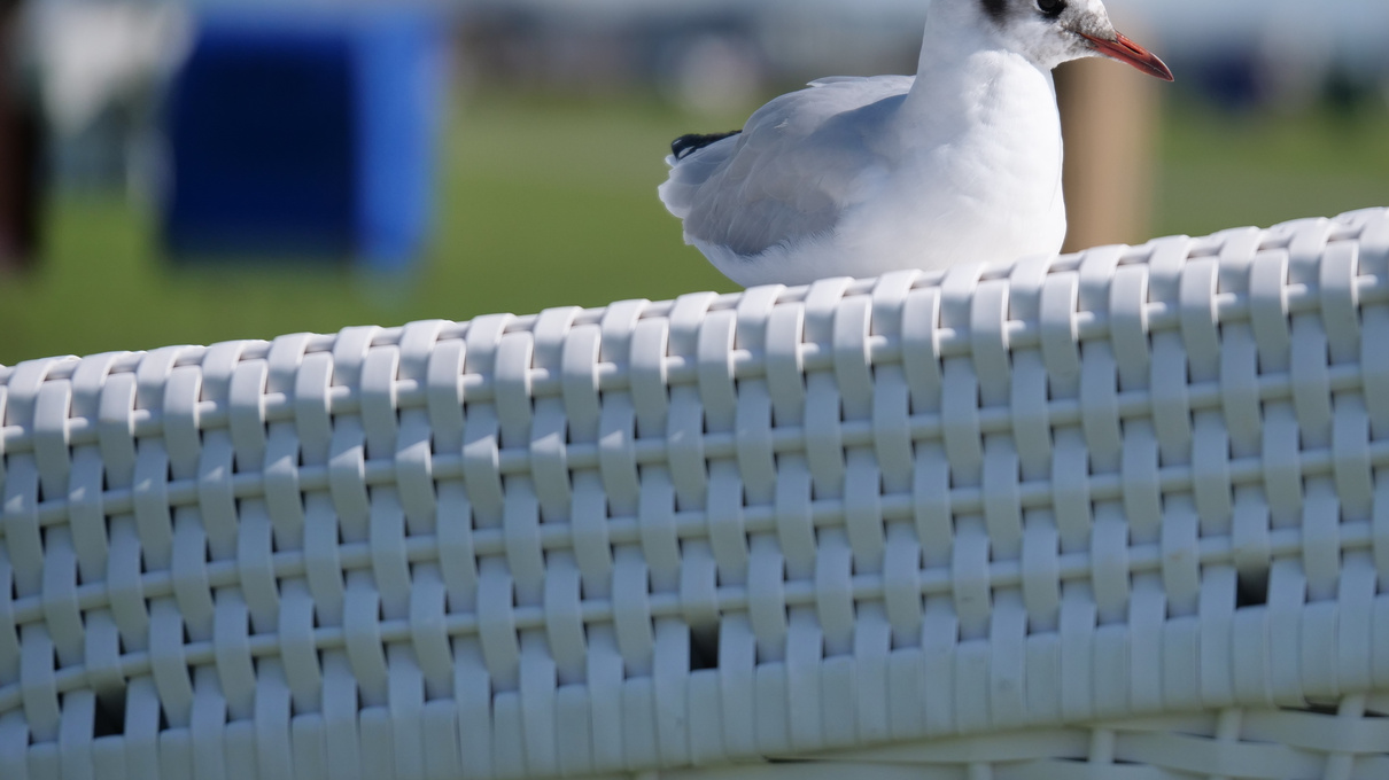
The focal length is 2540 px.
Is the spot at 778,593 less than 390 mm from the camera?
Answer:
No.
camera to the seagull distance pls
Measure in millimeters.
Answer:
858 mm.
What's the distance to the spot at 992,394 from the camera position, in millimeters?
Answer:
It's roughly 705 mm from the lens.
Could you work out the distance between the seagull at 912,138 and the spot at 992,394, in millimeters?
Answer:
approx 171 mm
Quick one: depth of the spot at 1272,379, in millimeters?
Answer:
I'd estimate 695 mm.
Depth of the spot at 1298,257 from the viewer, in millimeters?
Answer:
Somewhere near 700 mm.
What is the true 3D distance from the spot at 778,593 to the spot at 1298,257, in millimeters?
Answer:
They're about 171 mm apart.
